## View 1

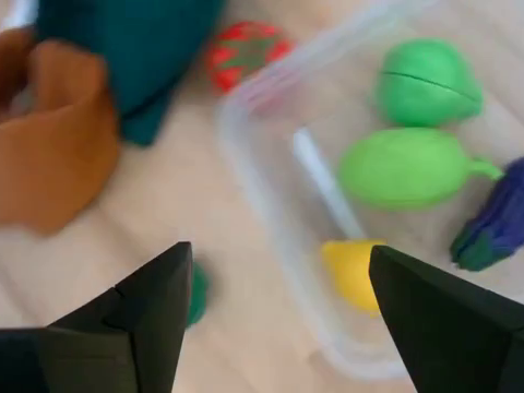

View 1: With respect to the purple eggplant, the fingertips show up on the left side of the frame.
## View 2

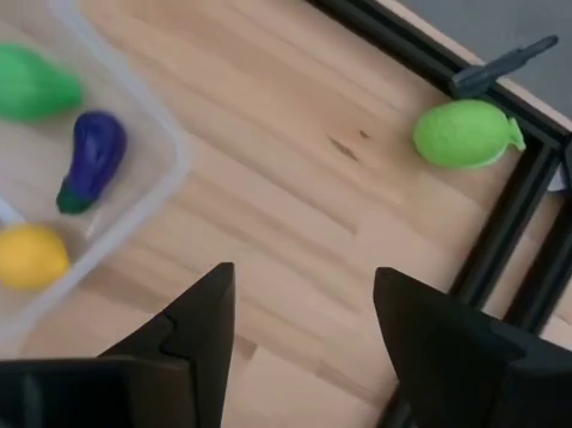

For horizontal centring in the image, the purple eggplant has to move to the right.
